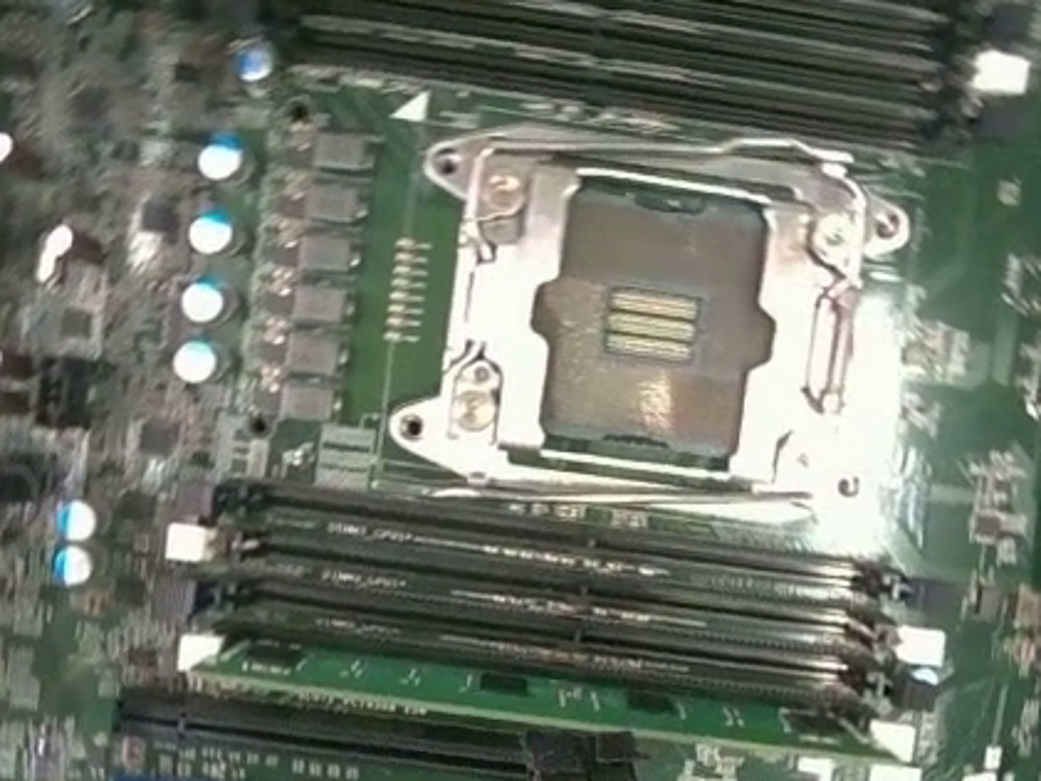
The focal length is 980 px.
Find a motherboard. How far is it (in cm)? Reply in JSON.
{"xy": [537, 297], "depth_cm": 20.5}
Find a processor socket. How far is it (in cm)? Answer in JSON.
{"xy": [658, 292], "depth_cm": 20.6}
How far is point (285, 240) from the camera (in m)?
0.206
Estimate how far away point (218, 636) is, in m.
0.196
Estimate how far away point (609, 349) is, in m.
0.207
